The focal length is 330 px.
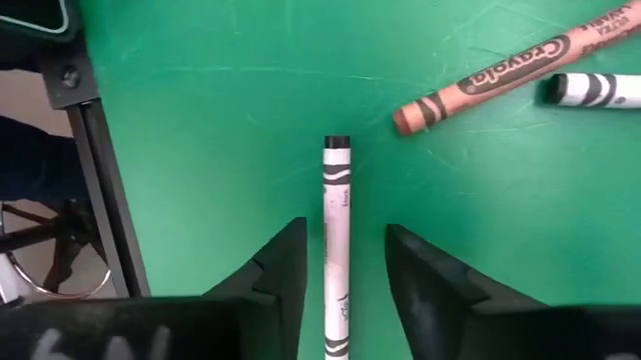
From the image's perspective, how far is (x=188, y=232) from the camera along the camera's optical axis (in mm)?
115

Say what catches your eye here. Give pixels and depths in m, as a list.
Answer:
- white crayon (336, 240): 0.089 m
- brown crayon (492, 74): 0.082 m

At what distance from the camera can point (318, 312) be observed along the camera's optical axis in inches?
4.22

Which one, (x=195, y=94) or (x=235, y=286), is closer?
(x=235, y=286)

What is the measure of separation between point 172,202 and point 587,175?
128 millimetres

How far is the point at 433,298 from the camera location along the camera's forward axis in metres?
0.075

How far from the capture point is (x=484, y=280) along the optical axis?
0.065 meters

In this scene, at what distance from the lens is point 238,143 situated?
0.105 metres

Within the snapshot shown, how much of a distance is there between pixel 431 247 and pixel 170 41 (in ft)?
0.333

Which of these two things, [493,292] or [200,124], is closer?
[493,292]

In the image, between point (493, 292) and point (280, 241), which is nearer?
point (493, 292)

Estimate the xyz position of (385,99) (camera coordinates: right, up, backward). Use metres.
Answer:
(0.018, 0.024, -0.094)

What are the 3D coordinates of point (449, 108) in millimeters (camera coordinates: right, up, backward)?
(33, 19, -85)

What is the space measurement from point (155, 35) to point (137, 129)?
32 millimetres

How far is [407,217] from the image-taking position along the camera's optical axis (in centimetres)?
9.9

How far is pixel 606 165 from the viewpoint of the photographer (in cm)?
8.5

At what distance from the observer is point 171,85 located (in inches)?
4.20

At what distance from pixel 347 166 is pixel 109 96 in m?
0.089
